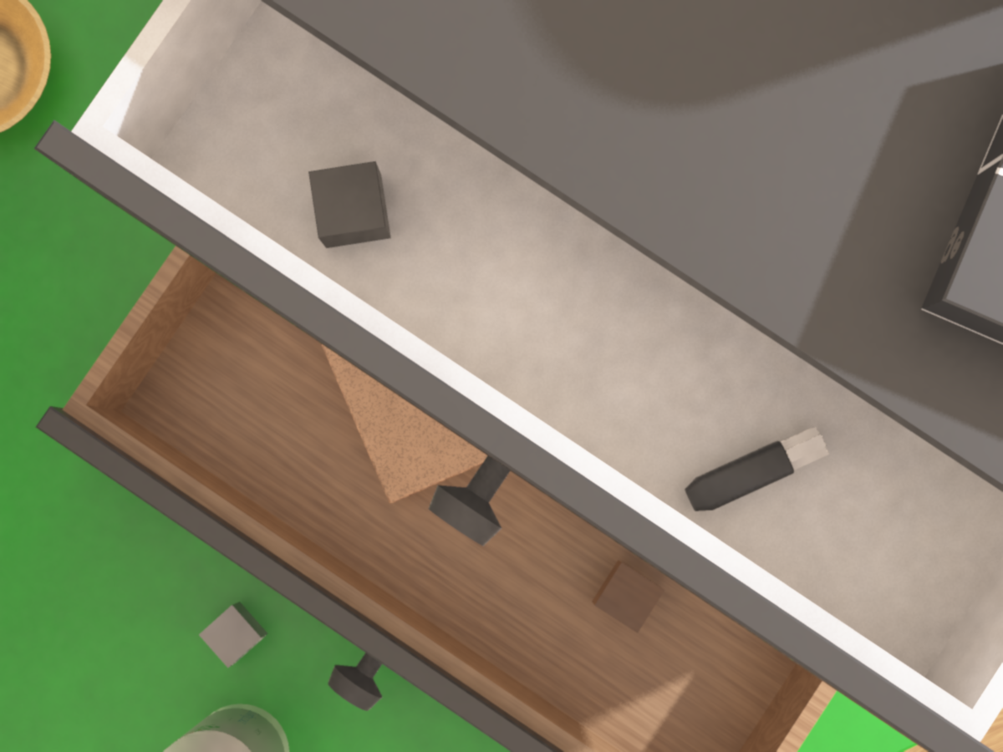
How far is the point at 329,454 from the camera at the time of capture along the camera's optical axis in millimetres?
786

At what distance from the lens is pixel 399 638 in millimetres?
714

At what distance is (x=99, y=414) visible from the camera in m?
0.722

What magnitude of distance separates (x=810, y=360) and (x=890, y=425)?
0.103 metres

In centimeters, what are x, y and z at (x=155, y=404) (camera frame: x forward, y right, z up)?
(78.8, -17.9, -1.5)

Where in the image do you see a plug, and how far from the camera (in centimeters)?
(755, 470), 57.6 centimeters

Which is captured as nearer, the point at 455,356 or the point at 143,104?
the point at 143,104

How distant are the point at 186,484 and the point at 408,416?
0.374 ft

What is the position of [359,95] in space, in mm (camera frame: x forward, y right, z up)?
(599, -56, 111)

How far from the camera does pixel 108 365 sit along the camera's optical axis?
724 mm

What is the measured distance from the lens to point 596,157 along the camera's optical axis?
0.500m

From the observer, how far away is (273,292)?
0.512 m

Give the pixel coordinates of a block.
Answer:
[233,634]

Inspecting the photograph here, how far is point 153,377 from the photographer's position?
789mm

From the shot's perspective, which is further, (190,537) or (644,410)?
(190,537)

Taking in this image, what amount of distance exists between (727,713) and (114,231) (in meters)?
0.409

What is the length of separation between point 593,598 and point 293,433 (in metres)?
0.176

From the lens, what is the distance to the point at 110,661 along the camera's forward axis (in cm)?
79.4

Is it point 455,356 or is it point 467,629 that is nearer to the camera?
point 455,356
